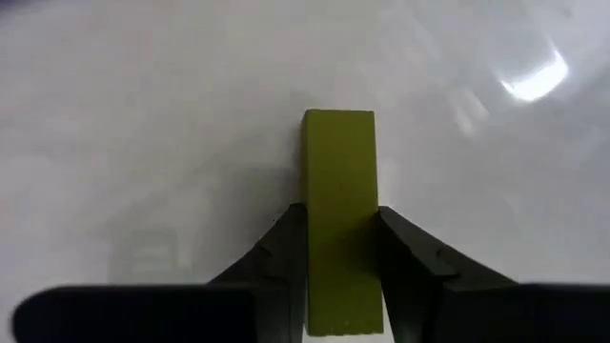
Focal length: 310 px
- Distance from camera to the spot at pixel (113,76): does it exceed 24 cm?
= No
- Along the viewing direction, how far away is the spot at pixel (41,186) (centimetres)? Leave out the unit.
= 10.5
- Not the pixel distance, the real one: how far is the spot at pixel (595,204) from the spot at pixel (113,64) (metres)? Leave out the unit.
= 0.212
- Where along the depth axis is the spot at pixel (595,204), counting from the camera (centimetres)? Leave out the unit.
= 14.0
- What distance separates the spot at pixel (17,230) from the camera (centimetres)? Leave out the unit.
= 10.2
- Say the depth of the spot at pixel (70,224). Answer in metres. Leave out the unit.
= 0.105
